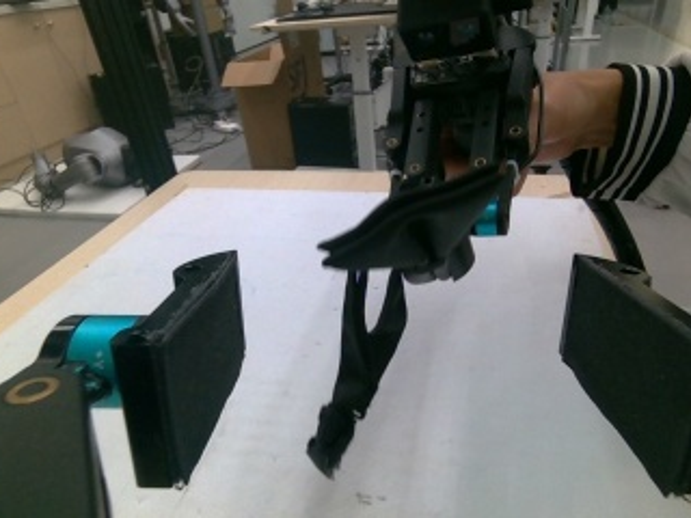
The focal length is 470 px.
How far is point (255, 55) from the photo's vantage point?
2.35m

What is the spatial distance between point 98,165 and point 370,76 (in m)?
1.35

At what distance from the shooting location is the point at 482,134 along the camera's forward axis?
8.58 inches

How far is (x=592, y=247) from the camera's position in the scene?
17.01 inches

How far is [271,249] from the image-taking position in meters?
0.48

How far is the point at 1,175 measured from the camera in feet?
8.51

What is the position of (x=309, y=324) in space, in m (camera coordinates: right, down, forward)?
(-0.028, 0.053, 0.377)

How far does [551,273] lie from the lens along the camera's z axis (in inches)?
15.95

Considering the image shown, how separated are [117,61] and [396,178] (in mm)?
1309

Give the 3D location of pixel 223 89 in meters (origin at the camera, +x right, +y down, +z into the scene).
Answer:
(-0.922, -1.287, 3.572)

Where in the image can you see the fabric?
(404,232)

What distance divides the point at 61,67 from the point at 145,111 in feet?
6.87

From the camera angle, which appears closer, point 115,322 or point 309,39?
point 115,322

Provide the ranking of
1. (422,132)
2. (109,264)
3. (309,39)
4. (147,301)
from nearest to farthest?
(422,132) → (147,301) → (109,264) → (309,39)

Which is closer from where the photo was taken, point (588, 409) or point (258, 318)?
point (588, 409)

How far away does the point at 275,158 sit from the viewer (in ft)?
7.87

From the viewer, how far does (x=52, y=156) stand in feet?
9.12

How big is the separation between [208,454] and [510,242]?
32.4 centimetres
